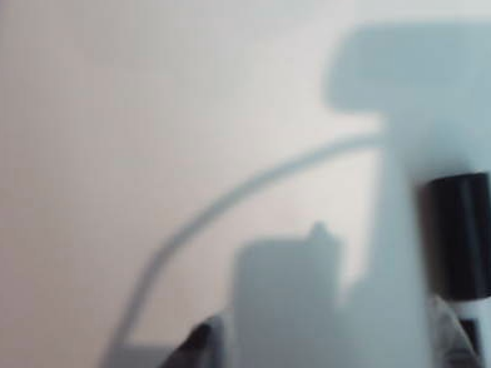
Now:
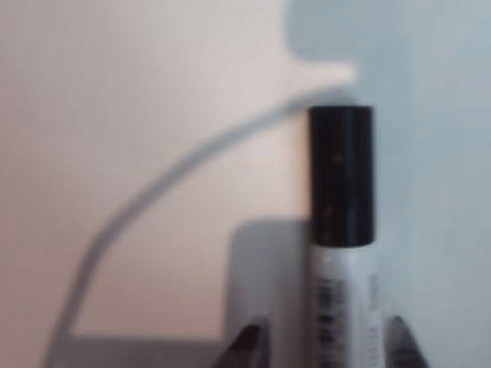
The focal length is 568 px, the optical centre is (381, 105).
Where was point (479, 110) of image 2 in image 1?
out of view
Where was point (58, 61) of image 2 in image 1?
[216, 76]
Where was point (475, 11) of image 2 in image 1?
out of view
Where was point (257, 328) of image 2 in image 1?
on the gripper
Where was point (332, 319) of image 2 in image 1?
moved
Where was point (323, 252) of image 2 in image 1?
moved
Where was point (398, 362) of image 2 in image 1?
on the gripper
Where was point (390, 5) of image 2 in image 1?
out of view
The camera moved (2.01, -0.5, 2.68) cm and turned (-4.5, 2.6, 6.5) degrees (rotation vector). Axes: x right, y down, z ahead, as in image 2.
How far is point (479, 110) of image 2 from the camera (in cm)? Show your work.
Same point in image 1: out of view, so can't triangulate
Depth ≈ 13.4 cm
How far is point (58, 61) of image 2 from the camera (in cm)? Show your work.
Same point in image 1: (216, 76)
Lens distortion: small
With the camera's turn undone = (216, 76) rotated by (4.5, -2.6, -6.5) degrees = (182, 51)
Parallax in x = 182 - 58 = 124 px
Pixels from centre = 182 - 381 = -199 px
Depth = (focal length × move right - pixels from centre × move ahead) / parallax = (568 × 2.01 - (-199) × 2.68) / 124 = (1141.68 - (-533.32)) / 124 = 1675 / 124 = 13.5 cm
